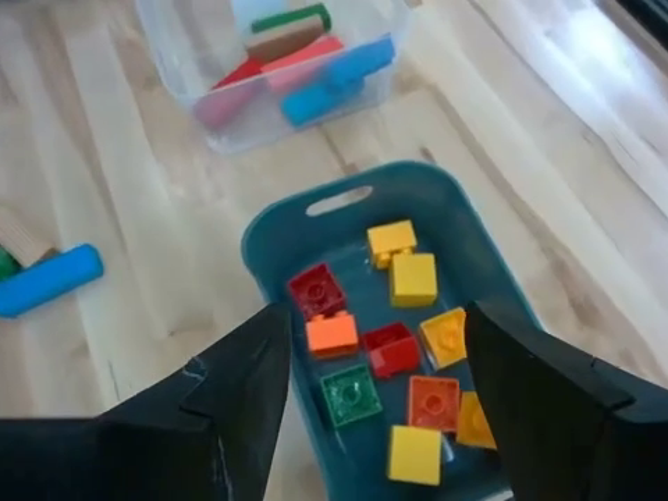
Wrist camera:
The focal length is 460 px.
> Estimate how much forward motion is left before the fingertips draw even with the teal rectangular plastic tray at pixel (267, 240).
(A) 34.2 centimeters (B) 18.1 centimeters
B
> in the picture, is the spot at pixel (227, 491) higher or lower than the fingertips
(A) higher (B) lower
B
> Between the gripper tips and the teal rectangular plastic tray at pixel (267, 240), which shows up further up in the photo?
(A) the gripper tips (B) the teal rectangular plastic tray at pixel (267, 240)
B
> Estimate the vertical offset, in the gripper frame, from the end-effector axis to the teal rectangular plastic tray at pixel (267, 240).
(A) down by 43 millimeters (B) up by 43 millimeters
A
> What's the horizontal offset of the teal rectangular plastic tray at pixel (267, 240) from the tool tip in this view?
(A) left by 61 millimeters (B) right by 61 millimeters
A
